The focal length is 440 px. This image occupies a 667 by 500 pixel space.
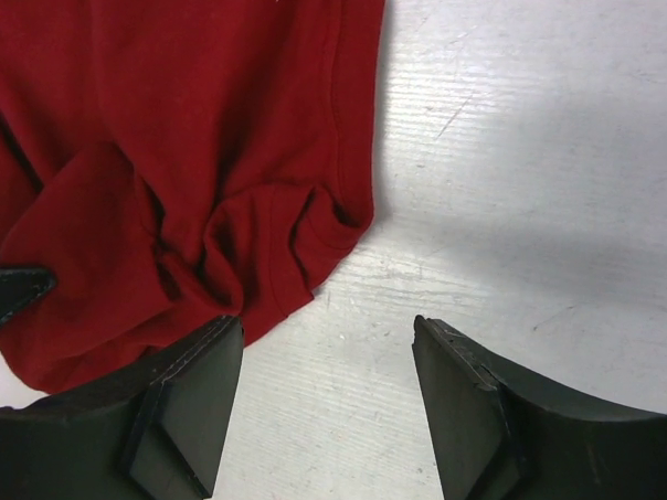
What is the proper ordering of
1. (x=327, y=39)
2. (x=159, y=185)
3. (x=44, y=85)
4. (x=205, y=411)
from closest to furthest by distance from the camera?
1. (x=205, y=411)
2. (x=327, y=39)
3. (x=159, y=185)
4. (x=44, y=85)

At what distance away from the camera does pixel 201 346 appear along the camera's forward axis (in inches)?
4.41

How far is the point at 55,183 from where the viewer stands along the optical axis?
244 mm

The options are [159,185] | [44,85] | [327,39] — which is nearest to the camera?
[327,39]

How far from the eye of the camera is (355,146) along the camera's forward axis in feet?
0.659

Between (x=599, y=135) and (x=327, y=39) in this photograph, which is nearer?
(x=599, y=135)

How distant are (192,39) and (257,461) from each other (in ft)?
0.829

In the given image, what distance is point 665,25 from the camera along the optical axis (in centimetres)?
15.4

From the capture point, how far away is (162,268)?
233 millimetres

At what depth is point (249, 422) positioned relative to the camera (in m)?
0.279

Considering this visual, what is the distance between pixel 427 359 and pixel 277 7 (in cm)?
15.9

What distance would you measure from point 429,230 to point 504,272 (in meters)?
0.038

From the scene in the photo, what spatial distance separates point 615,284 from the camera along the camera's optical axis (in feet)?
0.594

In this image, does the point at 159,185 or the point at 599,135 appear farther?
the point at 159,185

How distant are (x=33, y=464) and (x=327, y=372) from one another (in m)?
0.203

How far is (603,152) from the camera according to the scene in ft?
0.561

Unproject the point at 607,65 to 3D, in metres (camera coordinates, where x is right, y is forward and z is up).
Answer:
(0.104, 0.163, 0.070)

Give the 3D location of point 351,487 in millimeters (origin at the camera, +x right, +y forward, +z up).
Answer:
(11, 261, -143)

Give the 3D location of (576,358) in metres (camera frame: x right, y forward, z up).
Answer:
(0.109, 0.194, -0.048)

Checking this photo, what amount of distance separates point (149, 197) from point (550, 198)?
20.0cm

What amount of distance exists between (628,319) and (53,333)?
11.29 inches

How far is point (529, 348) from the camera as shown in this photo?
0.201 metres

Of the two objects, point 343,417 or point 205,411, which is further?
point 343,417
